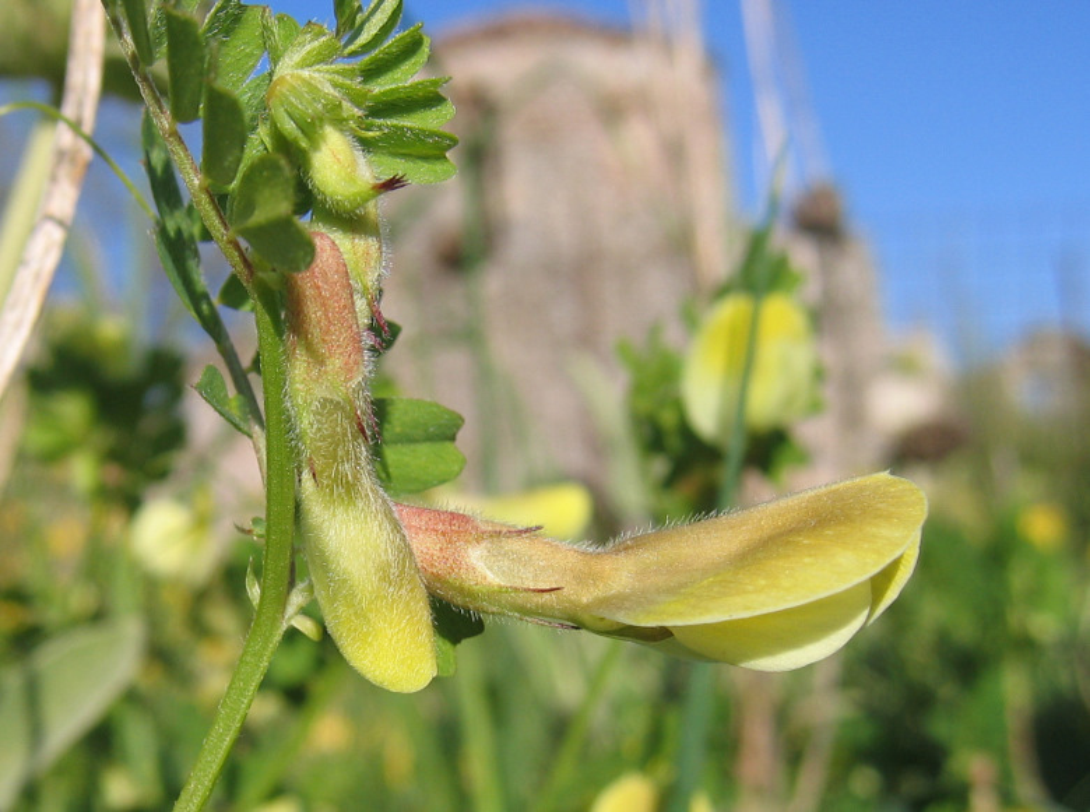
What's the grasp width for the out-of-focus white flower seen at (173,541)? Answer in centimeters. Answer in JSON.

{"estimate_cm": 1.3}

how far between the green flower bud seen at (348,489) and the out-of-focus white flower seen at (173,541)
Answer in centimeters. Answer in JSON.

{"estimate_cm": 15.5}

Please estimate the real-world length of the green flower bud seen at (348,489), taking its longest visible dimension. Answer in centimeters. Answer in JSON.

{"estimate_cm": 2.4}

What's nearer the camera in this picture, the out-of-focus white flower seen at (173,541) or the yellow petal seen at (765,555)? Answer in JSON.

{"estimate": "yellow petal"}

